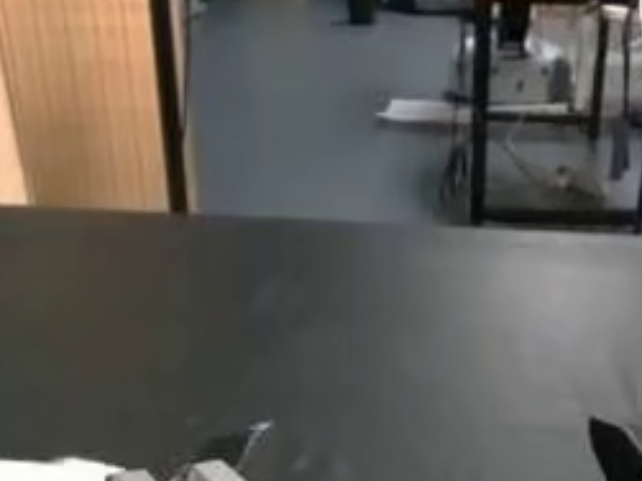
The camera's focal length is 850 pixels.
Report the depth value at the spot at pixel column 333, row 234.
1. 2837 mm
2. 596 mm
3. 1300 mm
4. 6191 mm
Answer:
2. 596 mm
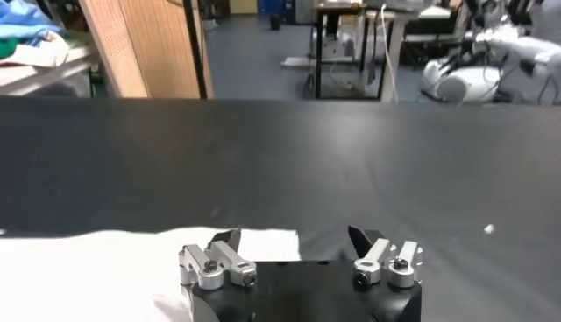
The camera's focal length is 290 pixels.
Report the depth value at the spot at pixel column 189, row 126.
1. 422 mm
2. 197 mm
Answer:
1. 422 mm
